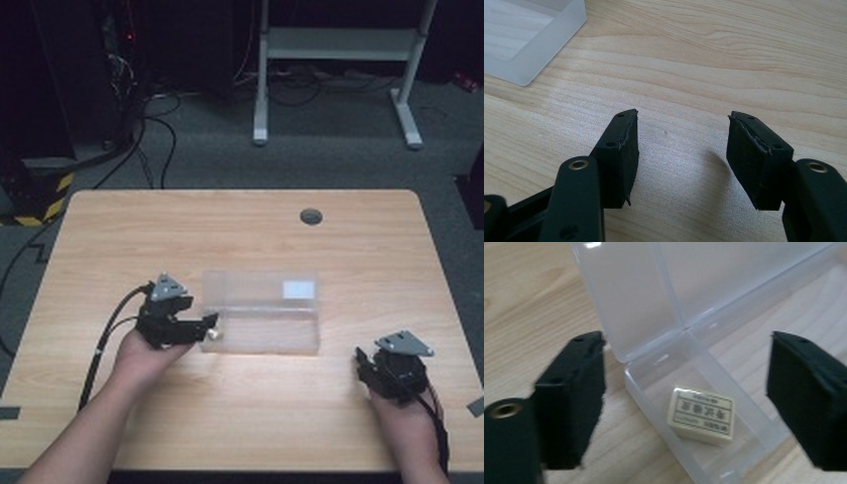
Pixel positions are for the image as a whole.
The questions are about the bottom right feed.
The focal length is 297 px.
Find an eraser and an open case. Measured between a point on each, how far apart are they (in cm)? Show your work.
Eraser: pixel (701, 415), depth ≈ 14.7 cm
Open case: pixel (752, 346), depth ≈ 18.7 cm
Gap in the image plane ≈ 5.0 cm
Depth gap = 18.7 - 14.7 = 4.0 cm
Total distance = √(gap in the image plane² + depth gap²) = √(5.0² + 4.0²) = 6.4 cm
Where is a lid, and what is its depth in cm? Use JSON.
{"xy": [722, 248], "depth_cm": 17.5}
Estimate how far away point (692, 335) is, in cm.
16.4
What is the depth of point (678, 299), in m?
0.162
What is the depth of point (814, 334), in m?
0.198
